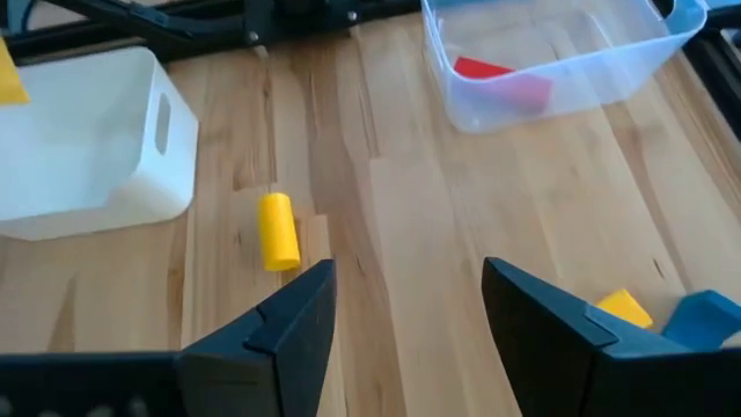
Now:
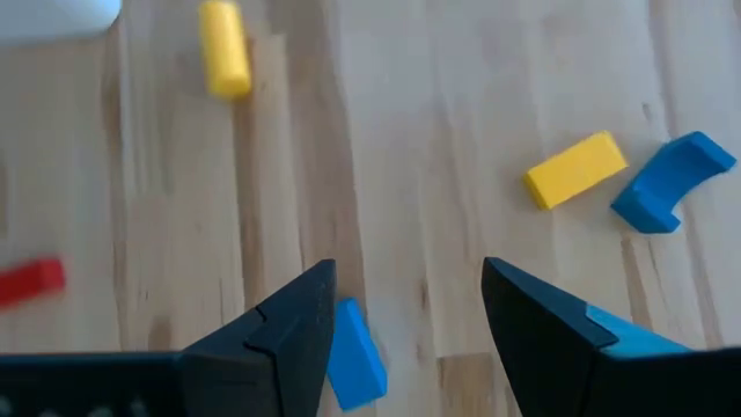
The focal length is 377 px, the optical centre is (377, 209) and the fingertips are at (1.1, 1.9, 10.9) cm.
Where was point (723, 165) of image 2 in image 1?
out of view
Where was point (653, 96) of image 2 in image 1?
[661, 252]
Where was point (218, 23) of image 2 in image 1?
[273, 212]
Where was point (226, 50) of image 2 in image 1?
[279, 234]
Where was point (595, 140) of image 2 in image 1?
[617, 299]
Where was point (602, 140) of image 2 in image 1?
[624, 299]
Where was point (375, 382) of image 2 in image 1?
out of view
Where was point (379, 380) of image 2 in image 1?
out of view
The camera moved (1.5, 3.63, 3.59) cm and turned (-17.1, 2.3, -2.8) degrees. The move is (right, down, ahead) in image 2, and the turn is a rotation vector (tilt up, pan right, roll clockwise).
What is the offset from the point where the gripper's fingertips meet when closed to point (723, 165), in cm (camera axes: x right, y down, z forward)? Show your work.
Same point in image 1: out of view, so can't triangulate
Estimated depth ≈ 23.0 cm
Right of the camera ≈ 21.3 cm
Down from the camera ≈ -2.8 cm
From the fingertips = (right, down, depth) − fingertips = (21.3, -2.8, 23.0) − (1.1, 1.9, 10.9) = (20.2, -4.7, 12.1) cm
Between the fingers? no
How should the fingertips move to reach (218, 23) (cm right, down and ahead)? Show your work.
Same point in image 1: (273, 212)
Lens distortion: small
With the camera's turn undone = (273, 212) rotated by (17.1, -2.3, 2.8) degrees = (254, 90)
Parallax in y = 90 − 23 = 67 px
Pixels from centre = 90 − 209 = -119 px
Depth = (focal length × move down − pixels from centre × move ahead) / parallax = (377 × 3.63 − (-119) × 3.59) / 67 = (1368.51 − (-427.21)) / 67 = 1795.72 / 67 = 26.8 cm
Right of the camera ≈ -11.5 cm
Down from the camera ≈ -13.4 cm
From the fingertips = (right, down, depth) − fingertips = (-11.5, -13.4, 26.8) − (1.1, 1.9, 10.9) = (-12.6, -15.3, 15.9) cm
Between the fingers? no
